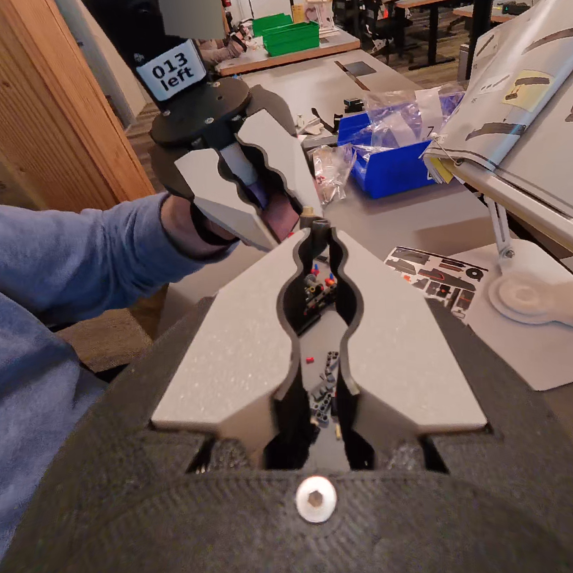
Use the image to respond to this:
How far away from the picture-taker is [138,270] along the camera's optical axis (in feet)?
1.44

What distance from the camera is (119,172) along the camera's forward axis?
2.611 ft

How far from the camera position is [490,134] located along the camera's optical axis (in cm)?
32.0

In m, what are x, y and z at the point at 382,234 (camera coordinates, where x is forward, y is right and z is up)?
(0.582, 0.173, 0.096)

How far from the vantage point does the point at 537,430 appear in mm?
60

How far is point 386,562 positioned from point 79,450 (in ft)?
0.17

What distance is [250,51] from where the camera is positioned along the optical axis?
1.97 m

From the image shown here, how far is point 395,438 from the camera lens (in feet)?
0.22

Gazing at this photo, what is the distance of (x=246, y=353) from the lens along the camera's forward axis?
0.08 meters

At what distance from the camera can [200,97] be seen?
9.27 inches

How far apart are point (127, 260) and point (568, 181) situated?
474 millimetres

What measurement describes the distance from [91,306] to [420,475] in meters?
0.50

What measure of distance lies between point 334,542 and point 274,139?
192mm

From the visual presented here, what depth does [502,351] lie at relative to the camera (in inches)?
15.08

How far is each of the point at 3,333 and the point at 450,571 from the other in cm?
41.7

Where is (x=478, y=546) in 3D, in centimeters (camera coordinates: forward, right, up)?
(4.5, 2.6, -3.4)

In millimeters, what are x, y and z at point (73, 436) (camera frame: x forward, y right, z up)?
(68, -38, -26)
